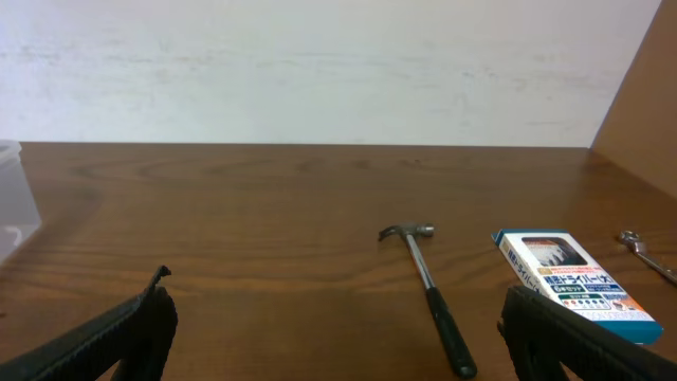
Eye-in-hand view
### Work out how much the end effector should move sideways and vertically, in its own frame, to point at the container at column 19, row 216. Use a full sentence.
The sideways and vertical offset from the gripper's axis to the container at column 19, row 216 is 0.329 metres left and 0.101 metres down.

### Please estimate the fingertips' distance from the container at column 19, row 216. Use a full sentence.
The gap between the jaw tips and the container at column 19, row 216 is about 0.416 metres.

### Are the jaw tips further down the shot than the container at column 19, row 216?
Yes.

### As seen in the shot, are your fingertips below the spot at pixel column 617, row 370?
No.

